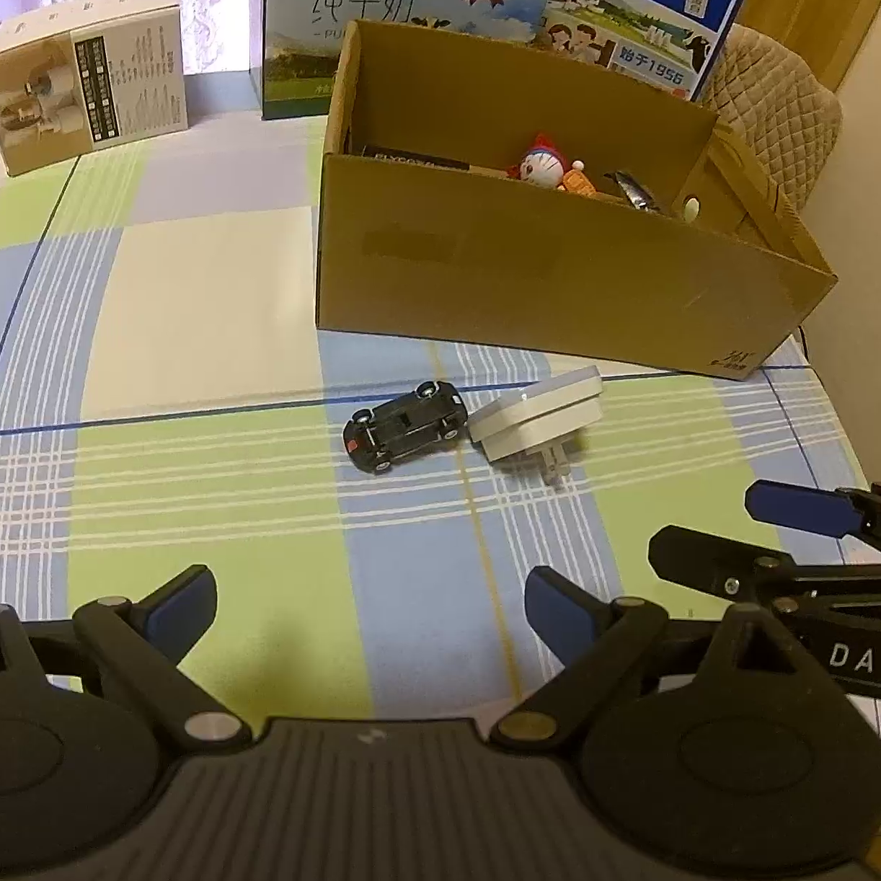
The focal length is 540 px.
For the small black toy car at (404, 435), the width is 3.2 cm.
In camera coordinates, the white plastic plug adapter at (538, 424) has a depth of 25.1 cm.
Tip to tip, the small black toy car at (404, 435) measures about 6.7 cm.
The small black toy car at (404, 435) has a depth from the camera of 28.2 cm.
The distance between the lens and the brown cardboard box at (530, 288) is 28.5 cm.
